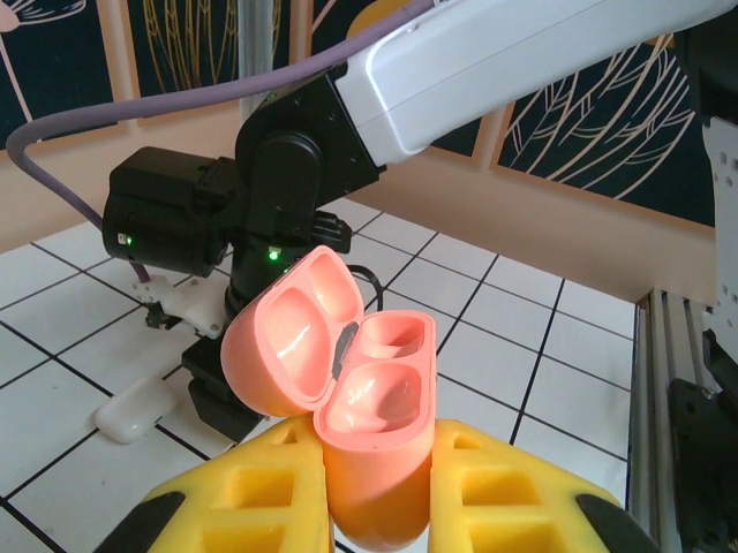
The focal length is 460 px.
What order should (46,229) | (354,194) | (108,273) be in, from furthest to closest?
(354,194), (46,229), (108,273)

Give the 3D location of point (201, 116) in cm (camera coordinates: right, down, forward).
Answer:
(-27.6, -27.0, 75.5)

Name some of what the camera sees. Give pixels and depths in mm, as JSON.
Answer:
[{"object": "salmon-pink plastic charging case", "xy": [371, 398], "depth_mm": 91}]

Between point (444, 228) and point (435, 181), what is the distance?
0.084m

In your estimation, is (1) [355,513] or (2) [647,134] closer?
(1) [355,513]

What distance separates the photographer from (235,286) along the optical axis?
288mm

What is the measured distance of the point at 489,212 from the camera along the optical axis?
743mm

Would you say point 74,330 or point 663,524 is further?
point 74,330

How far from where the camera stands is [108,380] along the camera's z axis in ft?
1.339

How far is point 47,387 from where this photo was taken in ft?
1.288

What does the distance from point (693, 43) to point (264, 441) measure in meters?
0.304

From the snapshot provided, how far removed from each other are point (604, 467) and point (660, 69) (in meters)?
0.480

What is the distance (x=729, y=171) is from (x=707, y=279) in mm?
465

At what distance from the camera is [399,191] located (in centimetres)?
80.1

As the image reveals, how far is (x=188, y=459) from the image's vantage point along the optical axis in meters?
0.357

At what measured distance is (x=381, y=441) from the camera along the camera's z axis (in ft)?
0.240

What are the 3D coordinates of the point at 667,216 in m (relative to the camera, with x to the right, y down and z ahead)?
(0.417, -0.088, 0.627)

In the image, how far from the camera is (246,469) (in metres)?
0.069
